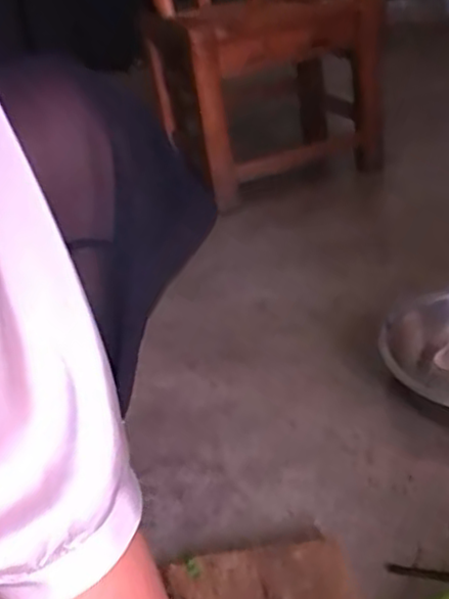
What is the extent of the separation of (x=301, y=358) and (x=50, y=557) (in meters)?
0.615

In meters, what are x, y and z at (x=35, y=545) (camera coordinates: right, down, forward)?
(-0.080, 0.104, 0.306)

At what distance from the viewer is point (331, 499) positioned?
0.685 meters

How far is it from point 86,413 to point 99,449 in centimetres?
1.7

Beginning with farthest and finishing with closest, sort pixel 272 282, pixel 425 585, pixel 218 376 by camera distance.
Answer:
pixel 272 282 > pixel 218 376 > pixel 425 585

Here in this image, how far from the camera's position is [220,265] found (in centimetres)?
121.6

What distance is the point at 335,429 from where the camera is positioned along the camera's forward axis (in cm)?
77.9

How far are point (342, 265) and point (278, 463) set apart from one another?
407mm

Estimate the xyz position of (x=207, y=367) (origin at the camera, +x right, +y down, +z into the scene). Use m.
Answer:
(-0.021, 0.086, 0.909)

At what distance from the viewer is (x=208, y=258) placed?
124.3 cm

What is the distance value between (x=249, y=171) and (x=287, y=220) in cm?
26.5

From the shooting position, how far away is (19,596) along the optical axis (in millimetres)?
322

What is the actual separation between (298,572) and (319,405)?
255 mm

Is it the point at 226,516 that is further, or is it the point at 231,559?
the point at 226,516

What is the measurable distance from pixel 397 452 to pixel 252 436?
0.162 metres

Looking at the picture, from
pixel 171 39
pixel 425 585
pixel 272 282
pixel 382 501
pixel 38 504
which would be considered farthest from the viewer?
pixel 171 39

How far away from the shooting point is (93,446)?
1.014ft

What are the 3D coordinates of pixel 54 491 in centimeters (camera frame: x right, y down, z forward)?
(-7.2, 8.1, 30.7)

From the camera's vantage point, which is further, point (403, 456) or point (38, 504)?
point (403, 456)

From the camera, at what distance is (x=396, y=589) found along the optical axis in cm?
59.8

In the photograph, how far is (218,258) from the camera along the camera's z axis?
123.9 centimetres

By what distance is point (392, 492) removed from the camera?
68.9 cm
